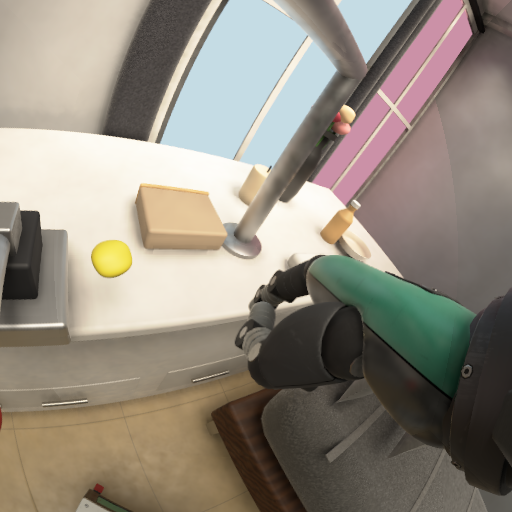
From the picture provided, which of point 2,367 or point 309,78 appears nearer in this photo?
point 2,367

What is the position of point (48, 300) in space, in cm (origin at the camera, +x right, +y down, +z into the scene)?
(-26.9, 5.8, 25.4)

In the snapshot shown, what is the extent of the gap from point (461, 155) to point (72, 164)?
6.289ft

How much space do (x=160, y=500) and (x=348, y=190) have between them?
6.694 feet

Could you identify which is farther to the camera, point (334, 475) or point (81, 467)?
point (81, 467)

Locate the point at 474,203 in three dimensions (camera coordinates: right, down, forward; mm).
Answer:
(1310, -315, 1129)

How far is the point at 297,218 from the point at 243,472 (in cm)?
99.8

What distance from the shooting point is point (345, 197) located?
1739 mm

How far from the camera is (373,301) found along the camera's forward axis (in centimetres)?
8.6

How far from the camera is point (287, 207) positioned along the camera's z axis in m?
0.952

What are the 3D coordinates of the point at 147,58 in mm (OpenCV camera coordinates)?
(-333, -606, 577)

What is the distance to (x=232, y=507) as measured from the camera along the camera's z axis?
71.8cm

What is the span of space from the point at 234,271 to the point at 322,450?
1.861ft

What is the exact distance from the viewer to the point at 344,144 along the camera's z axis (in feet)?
4.309

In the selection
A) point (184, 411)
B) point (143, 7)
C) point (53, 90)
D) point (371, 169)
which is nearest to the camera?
point (143, 7)

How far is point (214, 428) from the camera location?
90.3 cm

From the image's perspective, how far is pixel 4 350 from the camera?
29.9 centimetres

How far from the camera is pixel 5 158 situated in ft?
1.323

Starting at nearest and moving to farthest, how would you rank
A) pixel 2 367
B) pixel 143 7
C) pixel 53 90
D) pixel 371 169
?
1. pixel 2 367
2. pixel 143 7
3. pixel 53 90
4. pixel 371 169

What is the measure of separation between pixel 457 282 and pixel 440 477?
1.100 metres

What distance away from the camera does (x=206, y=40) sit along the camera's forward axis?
0.647m

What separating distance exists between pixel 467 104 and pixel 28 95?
89.05 inches

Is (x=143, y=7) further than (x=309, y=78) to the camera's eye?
No
